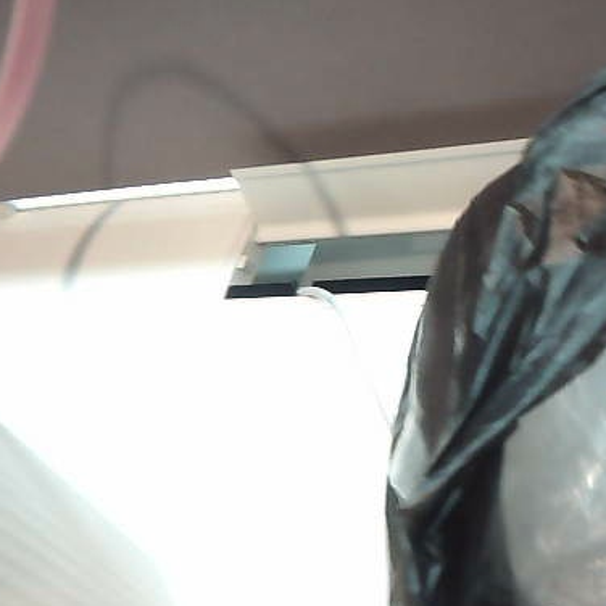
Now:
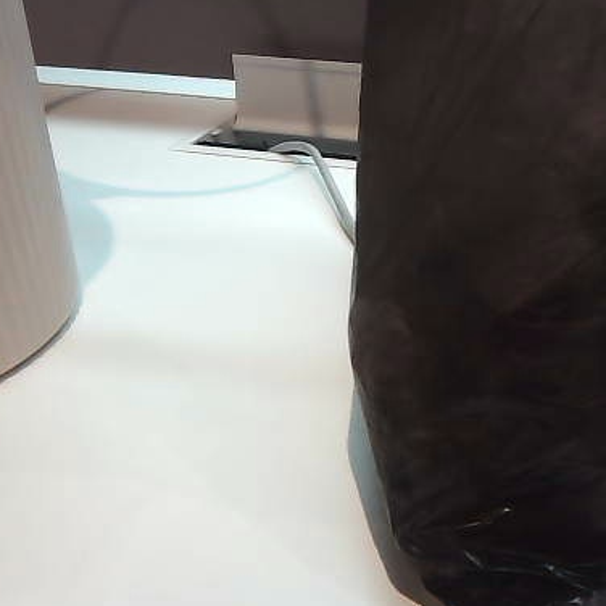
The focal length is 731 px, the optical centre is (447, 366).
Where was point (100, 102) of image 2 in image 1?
[122, 229]
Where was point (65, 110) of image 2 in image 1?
[93, 254]
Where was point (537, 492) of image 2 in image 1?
out of view
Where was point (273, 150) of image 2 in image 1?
[299, 294]
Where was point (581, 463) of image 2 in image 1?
out of view
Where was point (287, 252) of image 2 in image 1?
[340, 488]
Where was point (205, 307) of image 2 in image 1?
[279, 604]
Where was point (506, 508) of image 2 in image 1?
out of view
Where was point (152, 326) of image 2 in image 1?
out of view
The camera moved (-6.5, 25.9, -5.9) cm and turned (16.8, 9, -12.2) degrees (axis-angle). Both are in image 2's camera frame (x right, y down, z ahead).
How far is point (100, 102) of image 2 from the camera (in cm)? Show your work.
Match in image 1: (122, 229)
Lens distortion: small
Corrected for the turn = (122, 229) rotated by (-16.8, -9, 12.2) degrees = (1, 359)
Disparity in y = 359 - 102 = 257 px
Pixels from centre = 359 - 366 = -7 px
Depth = (focal length * move down - pixels from centre * move ahead) / disparity = (731 * 25.9 - (-7) * (-5.9)) / 257 = (18932.9 - 41.3) / 257 = 18891.6 / 257 = 73.5 cm
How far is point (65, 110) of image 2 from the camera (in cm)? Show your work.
Match in image 1: (93, 254)
Lens distortion: small
Corrected for the turn = (93, 254) rotated by (-16.8, -9, 12.2) degrees = (-41, 377)
Disparity in y = 377 - 110 = 267 px
Pixels from centre = 377 - 366 = 11 px
Depth = (focal length * move down - pixels from centre * move ahead) / disparity = (731 * 25.9 - 11 * (-5.9)) / 267 = (18932.9 - (-64.9)) / 267 = 18997.8 / 267 = 71.2 cm
